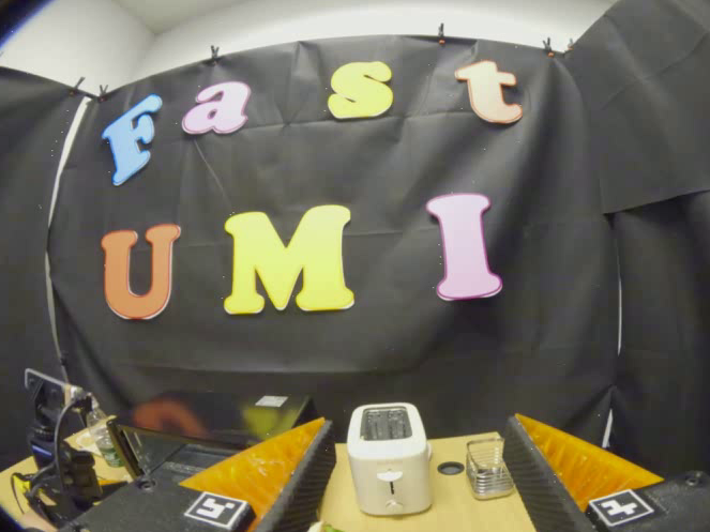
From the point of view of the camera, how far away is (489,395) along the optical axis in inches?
30.71

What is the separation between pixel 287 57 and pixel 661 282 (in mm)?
1335

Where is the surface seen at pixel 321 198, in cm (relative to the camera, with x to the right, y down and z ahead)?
(-9.1, -20.3, 90.0)

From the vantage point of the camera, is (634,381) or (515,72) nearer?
(634,381)

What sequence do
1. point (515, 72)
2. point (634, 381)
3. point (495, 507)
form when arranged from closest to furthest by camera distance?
1. point (495, 507)
2. point (634, 381)
3. point (515, 72)

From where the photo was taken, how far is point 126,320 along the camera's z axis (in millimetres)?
860

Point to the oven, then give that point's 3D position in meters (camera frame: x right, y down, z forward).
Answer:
[189,431], at (-0.272, 0.282, 0.432)

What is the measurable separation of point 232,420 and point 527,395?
2.360 ft

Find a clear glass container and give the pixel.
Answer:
(488, 469)

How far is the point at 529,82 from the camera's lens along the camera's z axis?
2.806 feet

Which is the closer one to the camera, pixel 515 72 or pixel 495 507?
pixel 495 507

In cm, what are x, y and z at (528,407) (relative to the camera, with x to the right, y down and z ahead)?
(45.2, 42.6, 75.7)

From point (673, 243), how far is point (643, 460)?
25.41 inches

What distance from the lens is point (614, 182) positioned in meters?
0.712

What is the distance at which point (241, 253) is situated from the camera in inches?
35.35

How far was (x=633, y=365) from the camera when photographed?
63.6cm

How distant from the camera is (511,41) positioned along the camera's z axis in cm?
91.4

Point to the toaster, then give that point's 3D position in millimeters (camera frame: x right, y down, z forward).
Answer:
[388, 458], at (39, 316, 426)

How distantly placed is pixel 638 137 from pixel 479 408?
2.996 feet

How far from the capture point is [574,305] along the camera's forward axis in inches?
30.06
